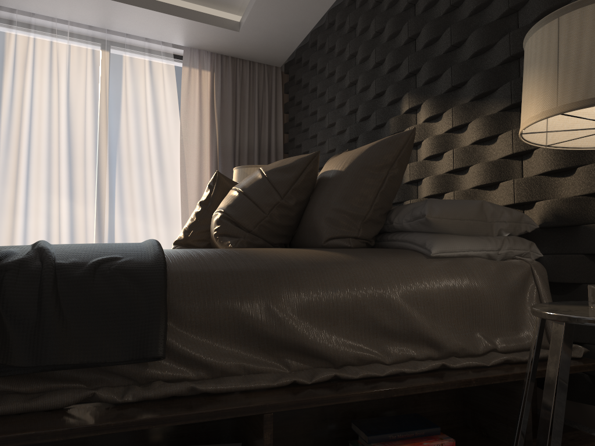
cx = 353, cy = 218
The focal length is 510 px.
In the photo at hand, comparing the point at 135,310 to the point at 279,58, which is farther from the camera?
the point at 279,58

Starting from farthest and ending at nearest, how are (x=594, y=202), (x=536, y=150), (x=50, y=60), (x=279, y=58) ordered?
(x=279, y=58)
(x=50, y=60)
(x=536, y=150)
(x=594, y=202)

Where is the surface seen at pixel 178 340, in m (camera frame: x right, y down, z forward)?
(-0.42, 0.29, 1.23)

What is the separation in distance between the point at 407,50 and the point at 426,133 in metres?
0.55

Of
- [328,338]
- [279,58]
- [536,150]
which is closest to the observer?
[328,338]

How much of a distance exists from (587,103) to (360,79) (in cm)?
252

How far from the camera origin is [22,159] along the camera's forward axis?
3956mm

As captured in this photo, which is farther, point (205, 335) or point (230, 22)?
point (230, 22)

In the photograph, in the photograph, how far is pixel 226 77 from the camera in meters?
4.84

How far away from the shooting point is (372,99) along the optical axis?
128 inches

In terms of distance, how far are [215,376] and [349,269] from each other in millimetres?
474

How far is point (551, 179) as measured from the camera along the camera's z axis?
1.88m

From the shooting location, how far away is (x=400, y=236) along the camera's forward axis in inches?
76.2

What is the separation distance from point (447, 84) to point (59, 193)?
10.6 feet

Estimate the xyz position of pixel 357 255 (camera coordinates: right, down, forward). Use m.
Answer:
(0.01, 0.12, 1.64)

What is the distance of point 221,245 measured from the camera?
1.97m

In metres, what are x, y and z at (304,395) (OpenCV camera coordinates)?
(-0.12, 0.42, 1.22)

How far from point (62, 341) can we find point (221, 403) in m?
0.37

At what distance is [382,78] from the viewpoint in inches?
123

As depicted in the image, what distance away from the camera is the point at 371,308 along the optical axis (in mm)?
1460

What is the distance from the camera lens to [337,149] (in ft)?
12.2

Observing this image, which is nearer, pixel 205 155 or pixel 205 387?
pixel 205 387

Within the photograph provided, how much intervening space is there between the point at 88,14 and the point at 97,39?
26cm
